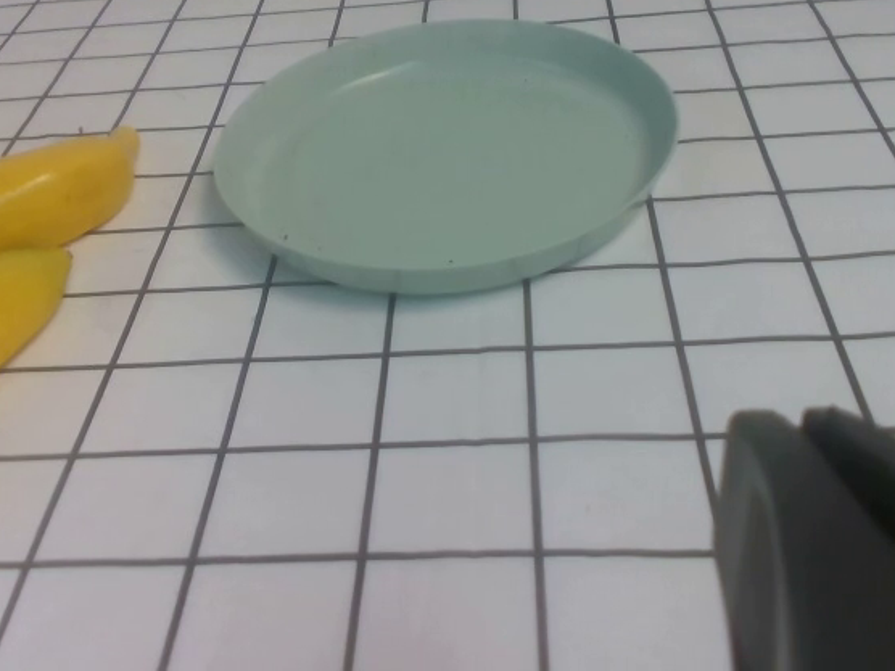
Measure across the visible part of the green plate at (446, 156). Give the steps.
Real size ≈ 18.8 cm
Edge pixels: (216, 176), (675, 138)
Apparent size = √((675 − 216)² + (176 − 138)²) = 461 px
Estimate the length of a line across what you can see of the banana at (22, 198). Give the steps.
Real size ≈ 3.8 cm
Edge pixels: (11, 156), (35, 246)
Apparent size = √((35 − 11)² + (246 − 156)²) = 93 px
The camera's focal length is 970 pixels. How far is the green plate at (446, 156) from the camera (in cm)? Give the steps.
Depth = focal length × real size ÷ apparent size = 970 × 18.8 ÷ 461 = 39.6 cm
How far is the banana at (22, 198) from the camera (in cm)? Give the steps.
Depth = focal length × real size ÷ apparent size = 970 × 3.8 ÷ 93 = 39.6 cm
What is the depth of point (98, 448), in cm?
31.8
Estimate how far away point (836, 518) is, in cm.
9.4
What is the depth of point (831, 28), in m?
0.492
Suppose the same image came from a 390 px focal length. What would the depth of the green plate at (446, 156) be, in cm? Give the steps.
Depth = focal length × real size ÷ apparent size = 390 × 18.8 ÷ 461 = 15.9 cm
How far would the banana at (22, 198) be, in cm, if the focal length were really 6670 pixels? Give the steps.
Depth = focal length × real size ÷ apparent size = 6670 × 3.8 ÷ 93 = 272.5 cm
